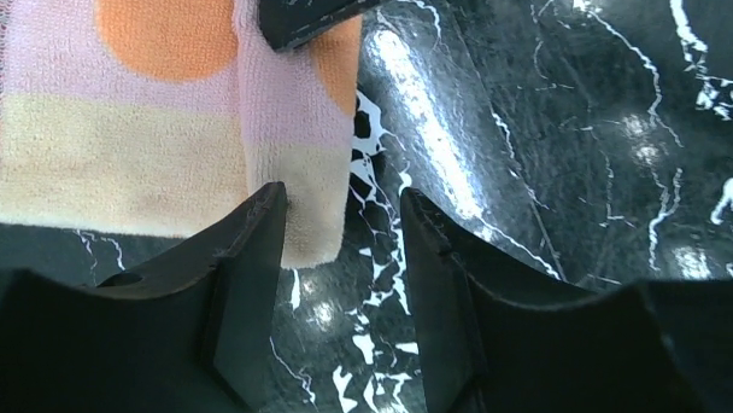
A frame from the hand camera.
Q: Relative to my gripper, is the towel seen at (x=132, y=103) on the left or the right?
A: Left.
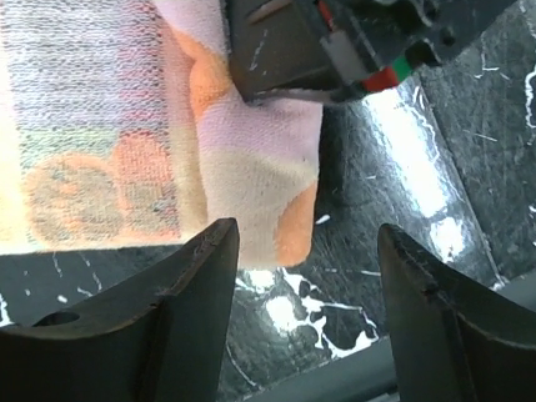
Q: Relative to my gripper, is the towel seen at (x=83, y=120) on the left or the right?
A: Left.
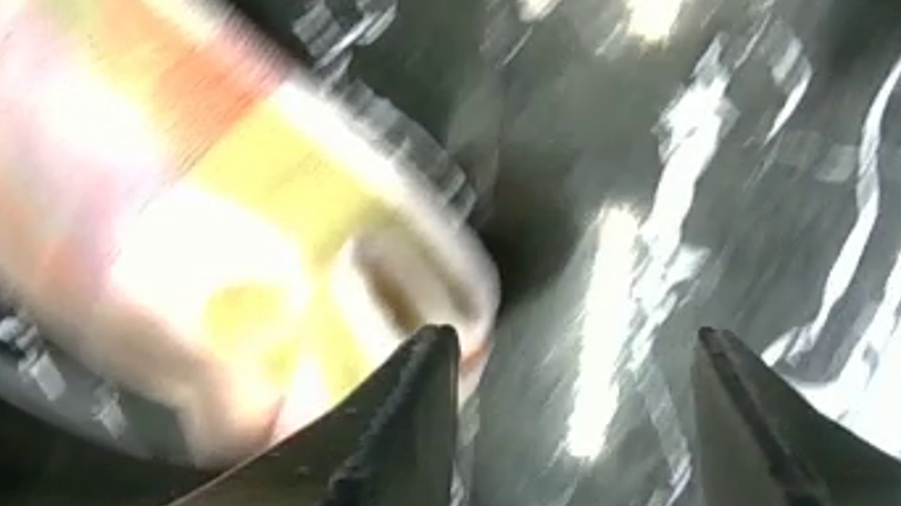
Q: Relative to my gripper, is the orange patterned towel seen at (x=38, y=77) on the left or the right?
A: Left.
